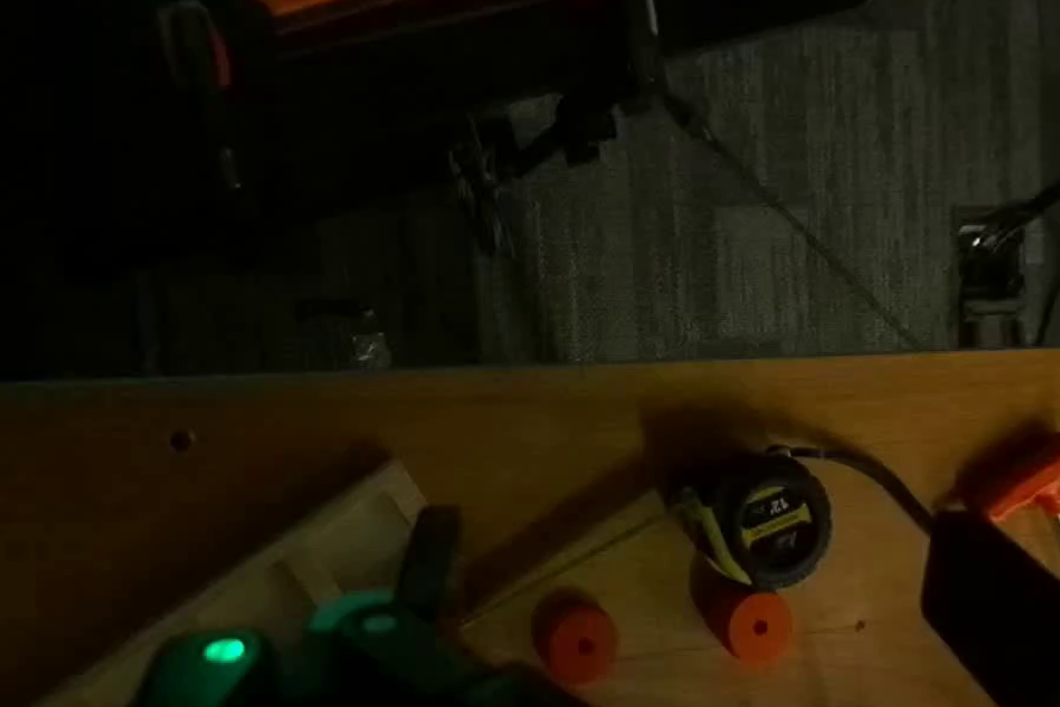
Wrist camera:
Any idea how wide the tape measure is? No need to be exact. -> 0.06 metres
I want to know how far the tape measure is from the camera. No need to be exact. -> 0.40 metres
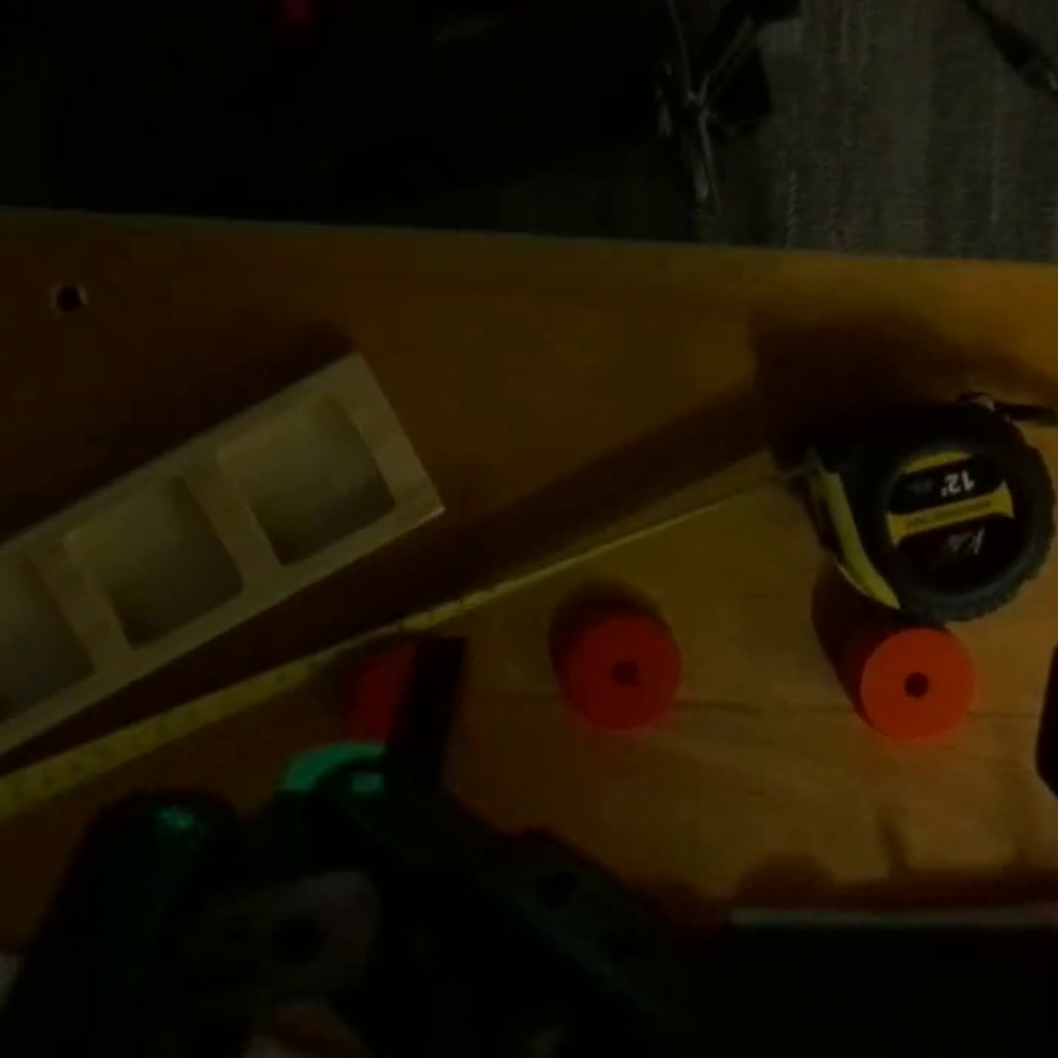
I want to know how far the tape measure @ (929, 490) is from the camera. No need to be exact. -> 0.31 metres
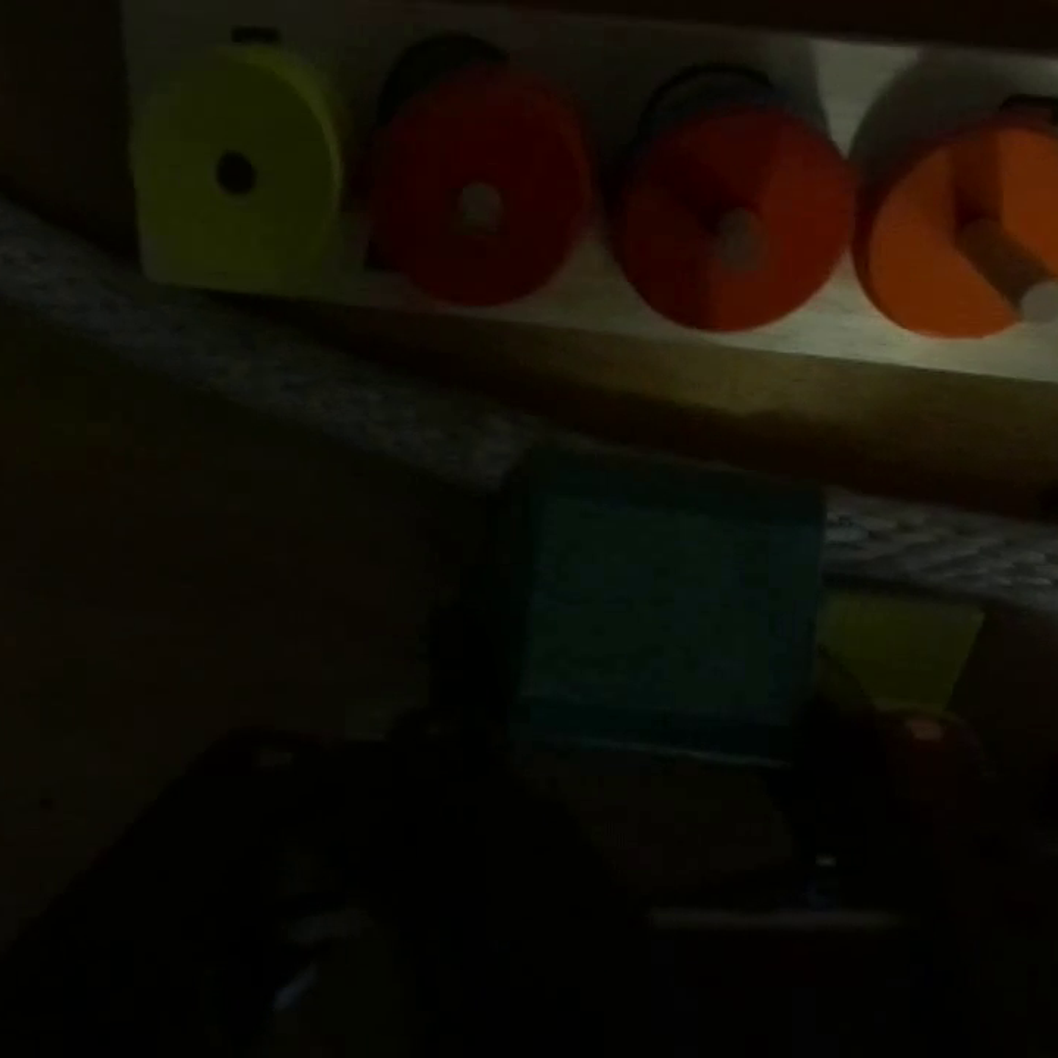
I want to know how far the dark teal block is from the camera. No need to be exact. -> 0.14 metres
